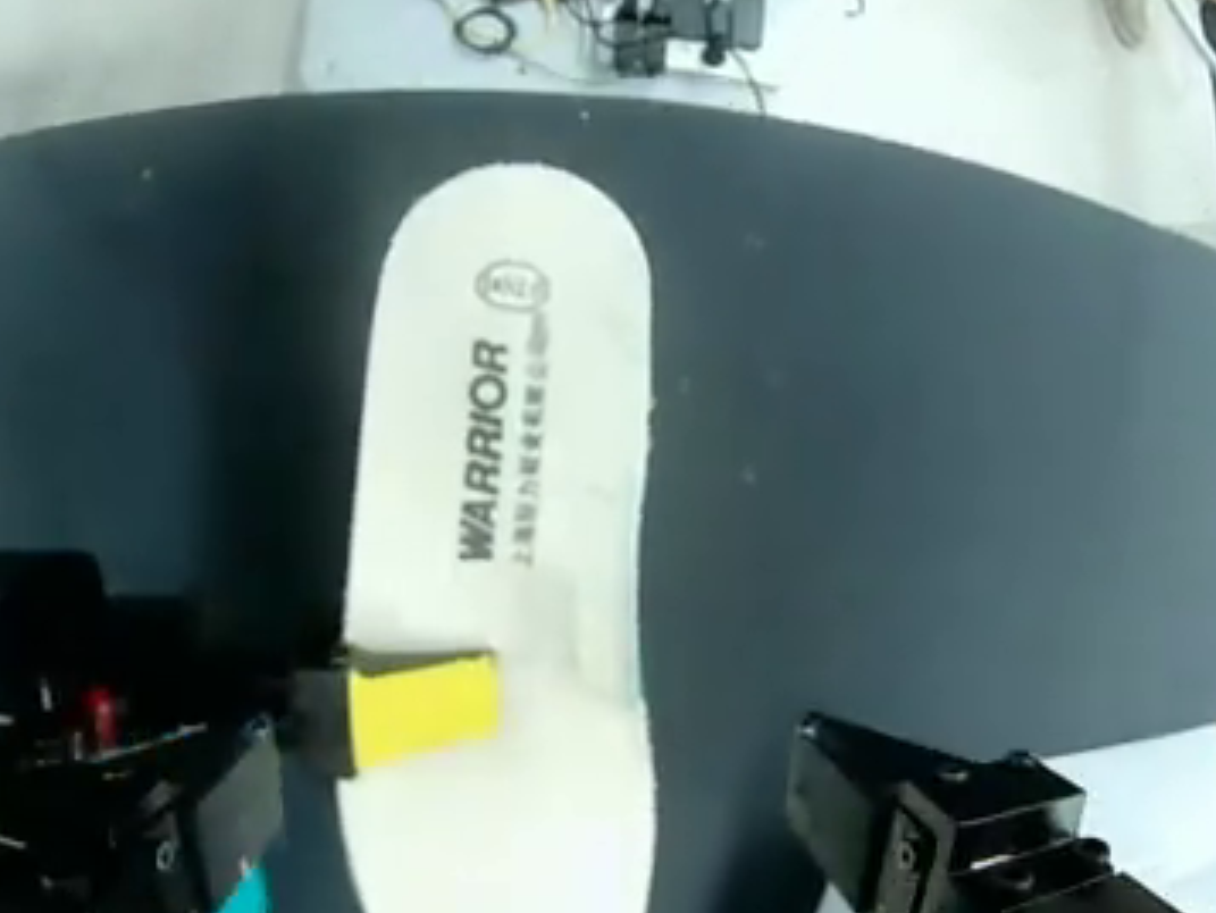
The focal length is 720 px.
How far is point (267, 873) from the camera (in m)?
0.412
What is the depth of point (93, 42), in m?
0.927
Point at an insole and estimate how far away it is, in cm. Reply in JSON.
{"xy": [499, 853], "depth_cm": 17.6}
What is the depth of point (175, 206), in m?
0.316
